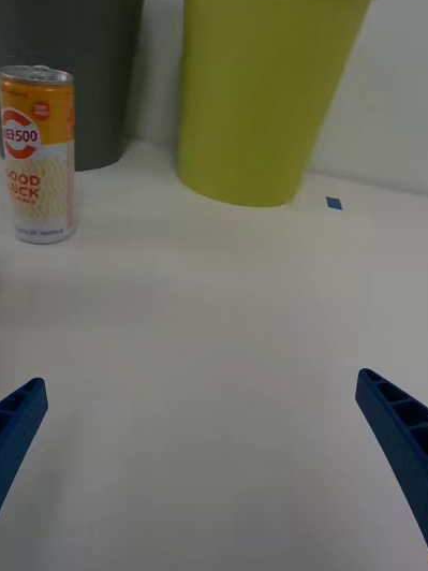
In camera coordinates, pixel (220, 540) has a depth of 19 centimetres.
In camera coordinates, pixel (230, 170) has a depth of 47 centimetres.
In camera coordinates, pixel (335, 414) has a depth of 26 centimetres.
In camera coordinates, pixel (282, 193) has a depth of 50 centimetres.
